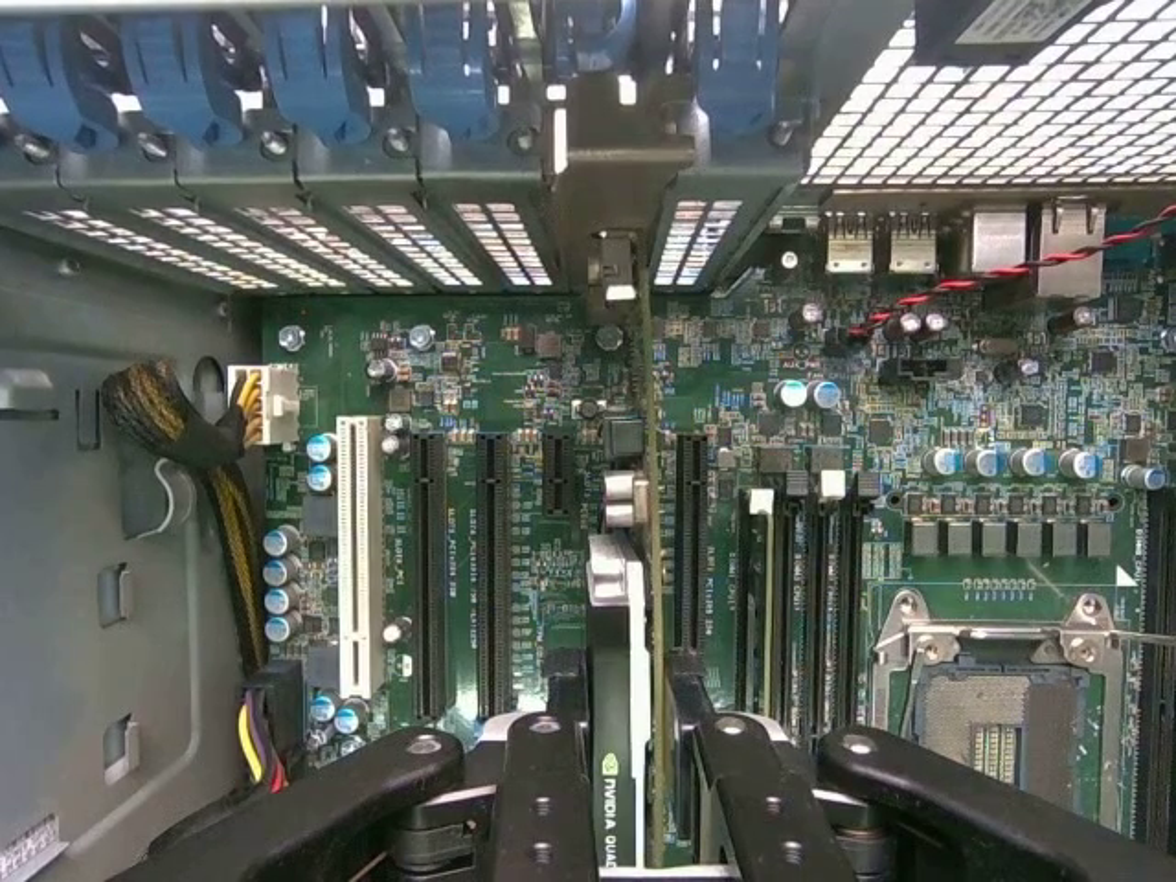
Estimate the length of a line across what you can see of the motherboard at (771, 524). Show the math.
Actual size ≈ 27.8 cm
Edges: (267, 508), (1156, 537)
Apparent size = √((1156 - 267)² + (537 - 508)²) = 889 px
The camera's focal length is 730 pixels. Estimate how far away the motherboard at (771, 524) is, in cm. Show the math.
Depth = focal length × actual size / apparent size = 730 × 27.8 / 889 = 22.8 cm
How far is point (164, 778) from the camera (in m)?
0.193
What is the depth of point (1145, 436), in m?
0.218
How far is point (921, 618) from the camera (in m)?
0.223
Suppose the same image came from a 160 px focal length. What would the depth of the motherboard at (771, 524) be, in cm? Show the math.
Depth = focal length × actual size / apparent size = 160 × 27.8 / 889 = 5.0 cm
